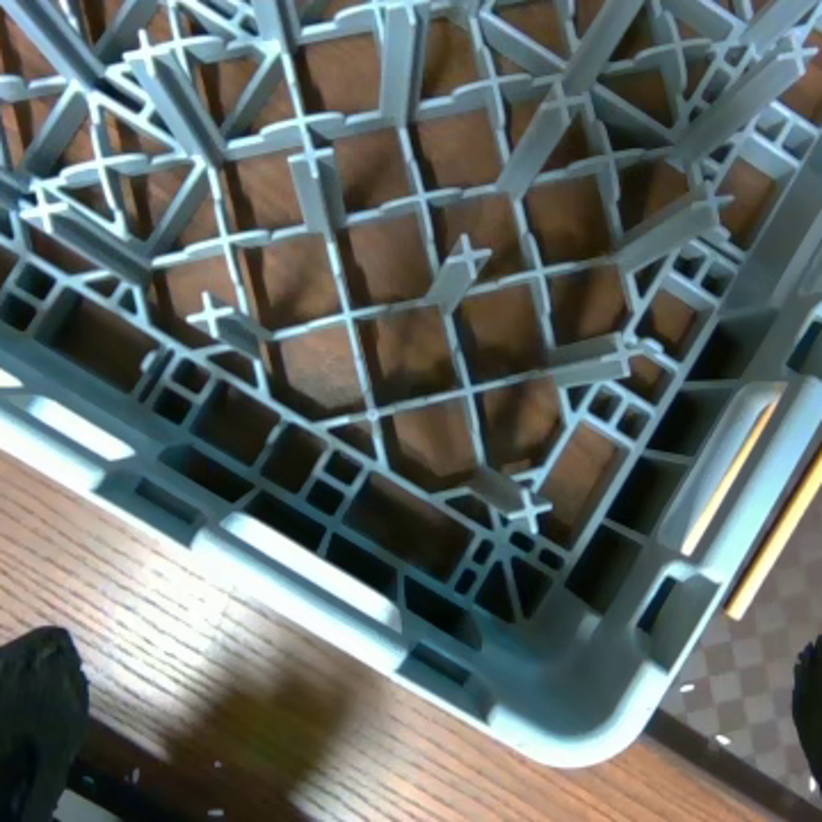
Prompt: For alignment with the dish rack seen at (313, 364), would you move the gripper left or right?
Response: Left.

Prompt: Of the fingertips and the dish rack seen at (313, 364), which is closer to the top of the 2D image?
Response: The dish rack seen at (313, 364).

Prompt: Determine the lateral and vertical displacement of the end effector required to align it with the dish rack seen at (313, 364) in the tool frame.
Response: 0.047 m to the left and 0.040 m down.

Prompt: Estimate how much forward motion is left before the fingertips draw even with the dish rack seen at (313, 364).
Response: Approximately 0.203 m.

